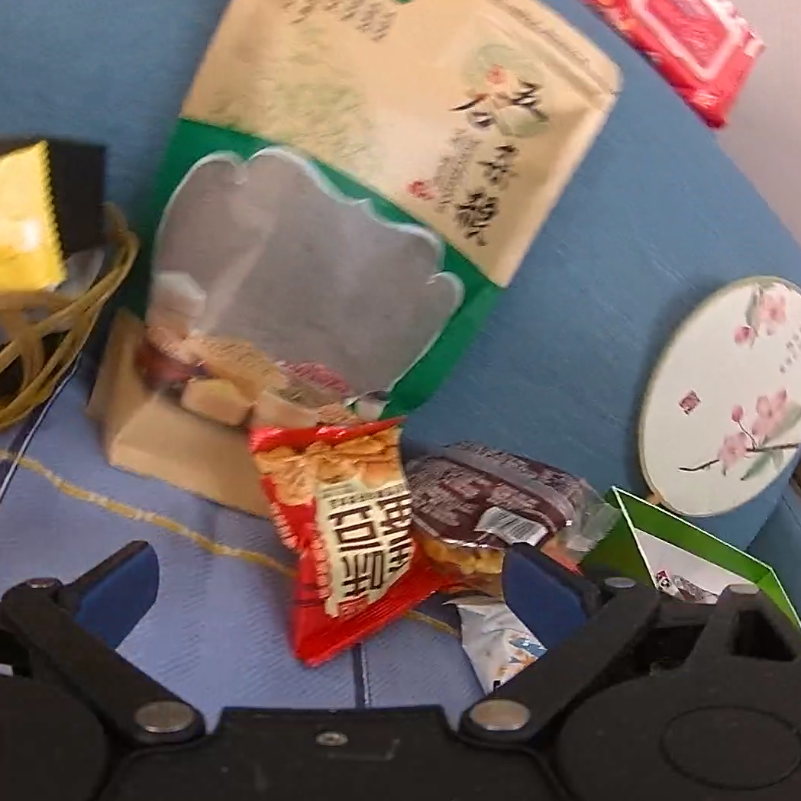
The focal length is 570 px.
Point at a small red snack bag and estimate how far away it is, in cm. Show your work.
Position in the image: (335, 486)
Edge pixels: (328, 425), (372, 632)
Size in the image = √((372 − 328)² + (632 − 425)²) = 212 px
Physical size ≈ 8.8 cm
Depth = focal length × physical size ÷ size in the image = 570 × 8.8 ÷ 212 = 23.7 cm
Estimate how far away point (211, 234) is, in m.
0.211
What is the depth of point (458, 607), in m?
0.257
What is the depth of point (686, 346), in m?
0.327
